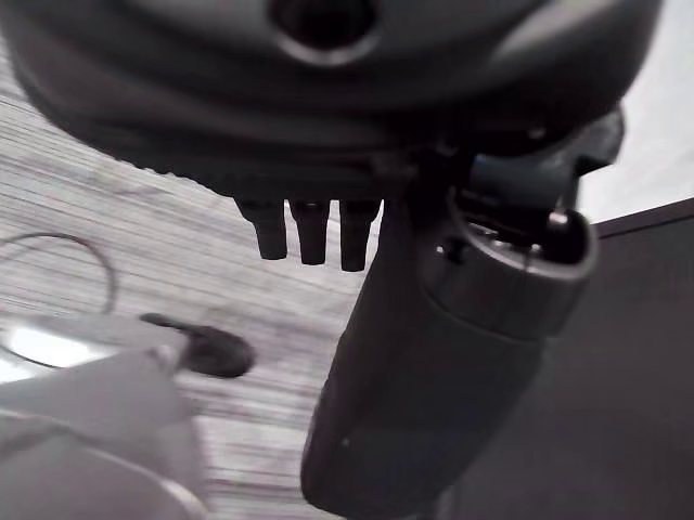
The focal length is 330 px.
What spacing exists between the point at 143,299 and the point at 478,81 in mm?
648

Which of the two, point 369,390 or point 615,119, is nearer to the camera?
point 615,119

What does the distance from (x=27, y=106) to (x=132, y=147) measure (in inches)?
29.35

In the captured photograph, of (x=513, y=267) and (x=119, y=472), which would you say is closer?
(x=513, y=267)

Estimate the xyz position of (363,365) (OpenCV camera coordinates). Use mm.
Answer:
(4, 21, 74)

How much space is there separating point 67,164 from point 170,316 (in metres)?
0.314

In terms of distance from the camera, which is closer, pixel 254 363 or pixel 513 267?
pixel 513 267

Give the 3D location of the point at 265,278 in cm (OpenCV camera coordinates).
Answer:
(-15.1, 1.4, 60.2)

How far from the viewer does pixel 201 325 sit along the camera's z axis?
1.898ft

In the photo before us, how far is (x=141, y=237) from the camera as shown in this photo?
0.579 m

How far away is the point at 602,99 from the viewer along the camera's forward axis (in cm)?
4.5

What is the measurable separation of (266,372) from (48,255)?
1.313 feet

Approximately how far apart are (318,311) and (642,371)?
1.457 feet

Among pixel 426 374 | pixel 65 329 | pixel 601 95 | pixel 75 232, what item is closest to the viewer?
pixel 601 95

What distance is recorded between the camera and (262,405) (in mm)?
551

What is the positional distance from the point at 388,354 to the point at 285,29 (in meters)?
0.057

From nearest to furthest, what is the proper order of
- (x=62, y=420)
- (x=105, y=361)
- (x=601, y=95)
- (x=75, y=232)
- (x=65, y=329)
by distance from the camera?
(x=601, y=95), (x=62, y=420), (x=105, y=361), (x=65, y=329), (x=75, y=232)

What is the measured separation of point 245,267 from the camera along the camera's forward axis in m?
0.638

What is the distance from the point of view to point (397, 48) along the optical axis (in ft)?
0.135

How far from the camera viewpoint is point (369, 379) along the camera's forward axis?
0.238 feet

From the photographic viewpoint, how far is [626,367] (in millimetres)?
278

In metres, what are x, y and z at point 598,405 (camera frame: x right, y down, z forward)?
(0.223, 0.120, 0.292)

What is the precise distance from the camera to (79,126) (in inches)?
2.40
